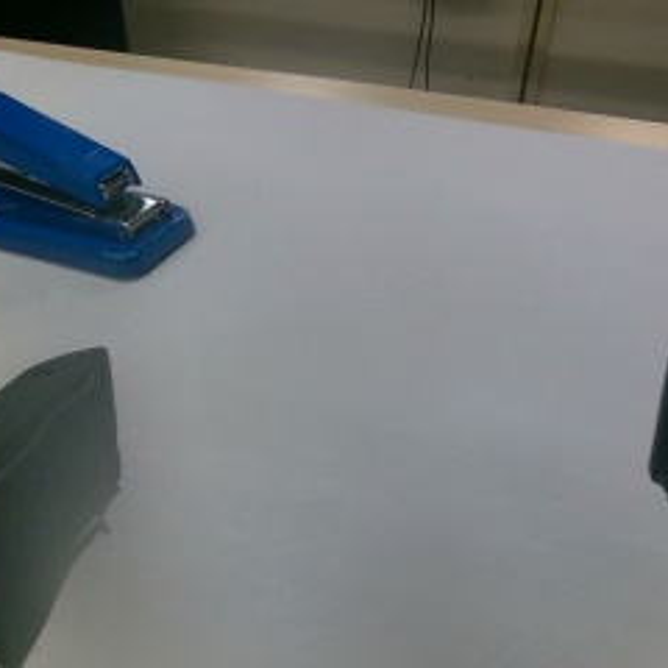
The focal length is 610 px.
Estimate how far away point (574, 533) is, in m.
0.159
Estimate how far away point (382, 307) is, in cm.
23.3
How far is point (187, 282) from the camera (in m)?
0.248
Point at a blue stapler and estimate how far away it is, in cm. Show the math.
Location: (32, 196)
Endpoints: (23, 252), (60, 124)
Size in pixels = sqrt((60 - 23)^2 + (252 - 124)^2) = 133 px
Physical size ≈ 5.7 cm
Distance = focal length * physical size / size in pixels = 610 * 5.7 / 133 = 26.1 cm
